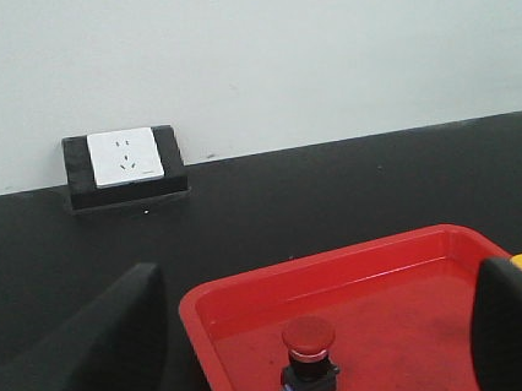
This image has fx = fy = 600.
**The red cap at (308, 335): how do the jaws need to move on all three axes to get there in centimeters?**
left: 0.8cm; down: 21.1cm; forward: 25.3cm

